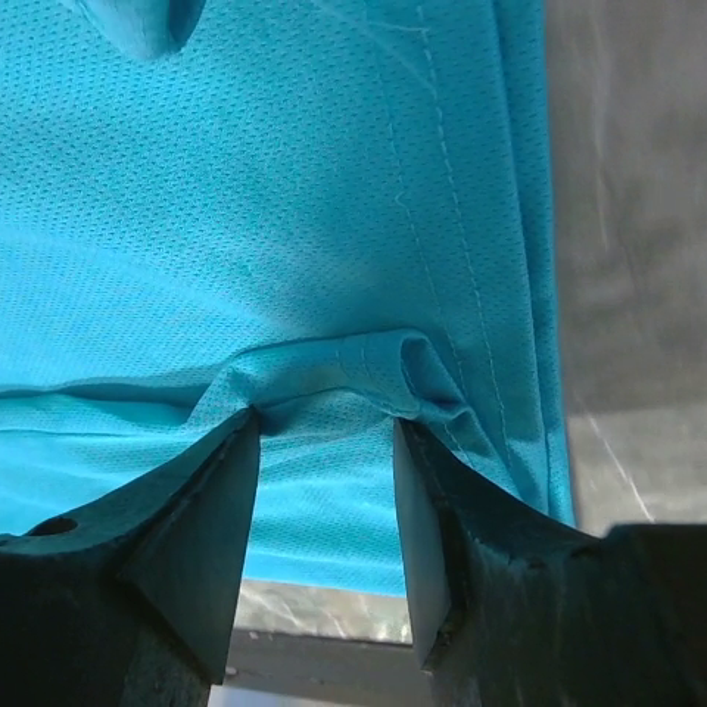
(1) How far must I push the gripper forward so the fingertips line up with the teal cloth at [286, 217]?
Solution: 8 millimeters
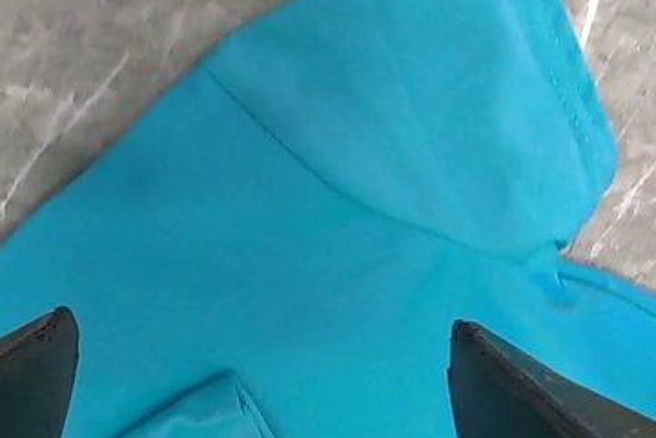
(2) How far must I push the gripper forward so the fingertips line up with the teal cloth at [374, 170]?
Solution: 115 millimeters
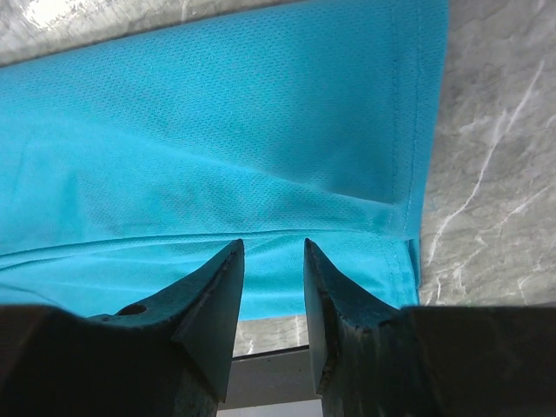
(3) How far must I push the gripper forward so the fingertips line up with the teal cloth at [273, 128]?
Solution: 43 millimeters
